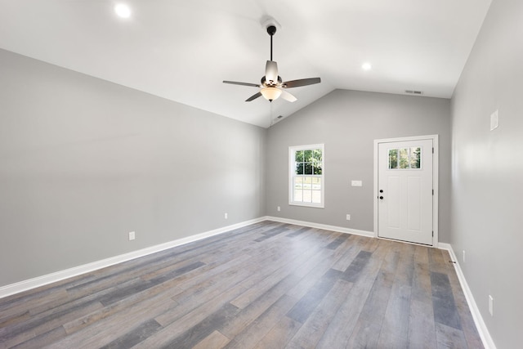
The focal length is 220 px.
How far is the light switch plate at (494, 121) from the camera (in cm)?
164.7
